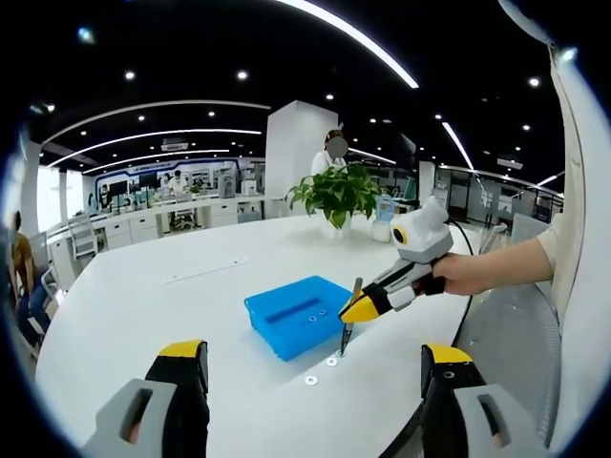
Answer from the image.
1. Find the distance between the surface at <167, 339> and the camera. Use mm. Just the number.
253
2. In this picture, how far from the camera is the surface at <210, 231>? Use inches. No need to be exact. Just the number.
38
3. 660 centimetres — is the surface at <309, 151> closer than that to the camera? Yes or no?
Yes
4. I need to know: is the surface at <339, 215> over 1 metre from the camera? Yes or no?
No
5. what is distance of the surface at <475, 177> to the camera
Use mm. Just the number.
3935
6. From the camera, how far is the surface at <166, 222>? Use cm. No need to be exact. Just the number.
351
